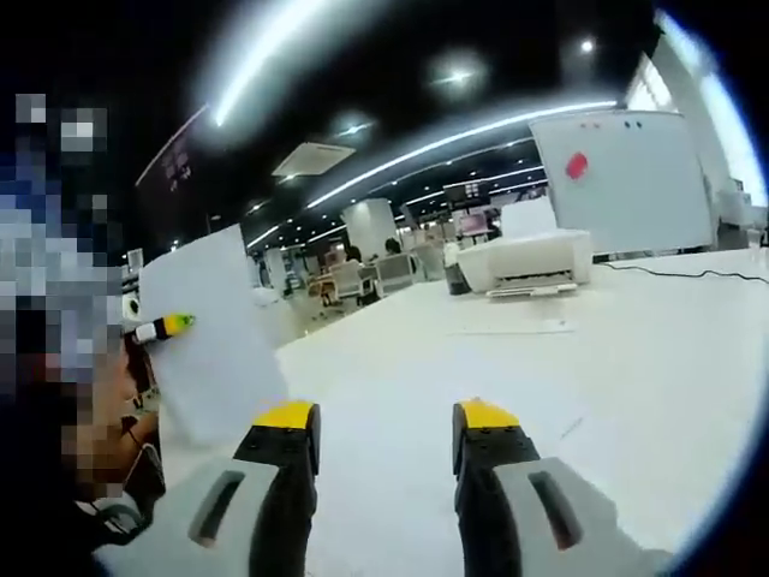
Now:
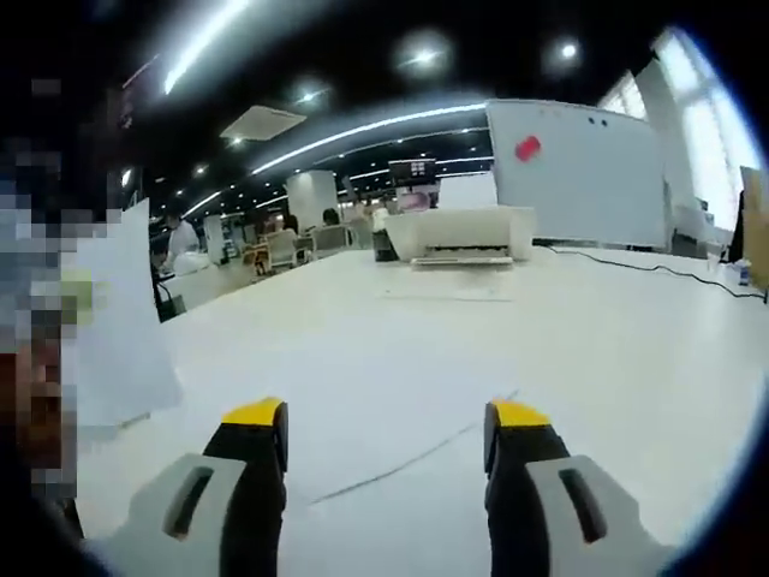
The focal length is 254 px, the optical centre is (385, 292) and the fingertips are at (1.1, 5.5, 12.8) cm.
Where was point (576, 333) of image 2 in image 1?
[633, 356]
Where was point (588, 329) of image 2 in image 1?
[643, 351]
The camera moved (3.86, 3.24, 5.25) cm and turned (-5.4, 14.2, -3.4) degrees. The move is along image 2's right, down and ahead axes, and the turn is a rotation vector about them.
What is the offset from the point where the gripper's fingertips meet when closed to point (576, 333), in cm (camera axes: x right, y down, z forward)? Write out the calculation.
Same point in image 1: (633, 356)
Lens distortion: too large to triangulate
Depth by eye ≈ 23.3 cm
Right of the camera ≈ 22.3 cm
Down from the camera ≈ 4.8 cm
From the fingertips = (right, down, depth) - fingertips = (22.3, 4.8, 23.3) - (1.1, 5.5, 12.8) = (21.2, -0.7, 10.5) cm
Between the fingers? no
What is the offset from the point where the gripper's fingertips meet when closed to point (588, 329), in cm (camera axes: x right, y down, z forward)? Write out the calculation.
Same point in image 1: (643, 351)
Lens distortion: too large to triangulate
Depth by eye ≈ 23.3 cm
Right of the camera ≈ 24.6 cm
Down from the camera ≈ 4.5 cm
From the fingertips = (right, down, depth) - fingertips = (24.6, 4.5, 23.3) - (1.1, 5.5, 12.8) = (23.5, -1.0, 10.5) cm
Between the fingers? no
